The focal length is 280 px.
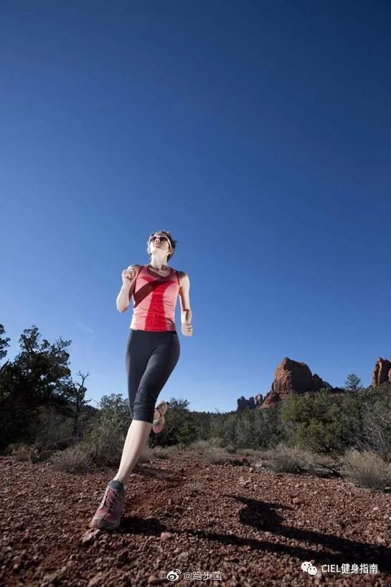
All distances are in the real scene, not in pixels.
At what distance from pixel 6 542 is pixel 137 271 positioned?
93.0 inches

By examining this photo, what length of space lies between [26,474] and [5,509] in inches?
66.2

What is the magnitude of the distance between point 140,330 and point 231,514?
6.11ft

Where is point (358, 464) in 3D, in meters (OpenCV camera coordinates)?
(2.91, 3.06, 5.08)

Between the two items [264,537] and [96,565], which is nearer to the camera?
[96,565]

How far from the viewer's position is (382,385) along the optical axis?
3972 centimetres

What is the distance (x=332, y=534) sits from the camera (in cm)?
216

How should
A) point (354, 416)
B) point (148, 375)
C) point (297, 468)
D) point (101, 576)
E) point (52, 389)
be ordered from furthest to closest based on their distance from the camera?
point (354, 416), point (52, 389), point (297, 468), point (148, 375), point (101, 576)

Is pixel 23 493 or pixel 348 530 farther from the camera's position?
pixel 23 493

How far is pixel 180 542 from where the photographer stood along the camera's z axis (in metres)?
1.85

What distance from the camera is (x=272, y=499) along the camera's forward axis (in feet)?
10.4

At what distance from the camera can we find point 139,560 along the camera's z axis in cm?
163

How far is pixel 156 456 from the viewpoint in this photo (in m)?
7.50

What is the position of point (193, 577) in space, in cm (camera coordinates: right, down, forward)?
(-1, 151, 151)

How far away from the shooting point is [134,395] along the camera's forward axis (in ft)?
9.39

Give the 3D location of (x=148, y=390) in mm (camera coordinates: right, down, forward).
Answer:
(-425, 870, 2557)

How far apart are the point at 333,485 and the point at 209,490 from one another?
80.7 inches

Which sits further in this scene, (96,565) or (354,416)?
(354,416)

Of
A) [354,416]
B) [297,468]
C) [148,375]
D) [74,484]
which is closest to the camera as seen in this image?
[148,375]

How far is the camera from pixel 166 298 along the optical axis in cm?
312

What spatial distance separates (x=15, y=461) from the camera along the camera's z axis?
5062mm

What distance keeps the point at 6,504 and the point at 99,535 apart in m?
1.22

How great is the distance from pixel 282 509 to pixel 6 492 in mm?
2758
